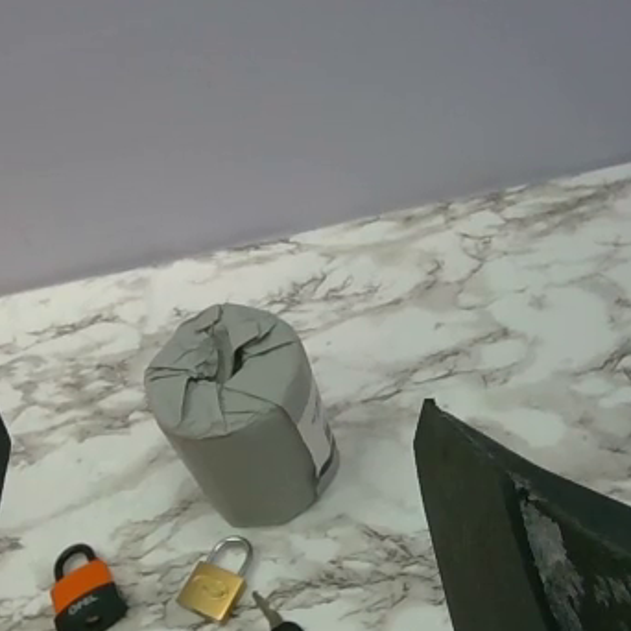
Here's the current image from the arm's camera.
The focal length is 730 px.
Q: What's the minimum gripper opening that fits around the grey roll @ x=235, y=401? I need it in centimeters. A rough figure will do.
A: 10 centimeters or so.
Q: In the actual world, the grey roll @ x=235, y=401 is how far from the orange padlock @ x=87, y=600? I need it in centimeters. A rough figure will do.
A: About 17 centimeters, straight-line.
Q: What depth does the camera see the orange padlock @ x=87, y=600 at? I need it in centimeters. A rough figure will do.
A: 47 centimeters from the camera.
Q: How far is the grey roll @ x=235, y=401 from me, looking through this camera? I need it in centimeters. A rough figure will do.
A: Depth: 43 centimeters.
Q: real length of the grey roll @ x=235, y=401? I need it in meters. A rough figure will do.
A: Probably 0.15 meters.
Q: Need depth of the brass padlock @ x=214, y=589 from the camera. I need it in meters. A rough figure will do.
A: 0.46 meters or so.
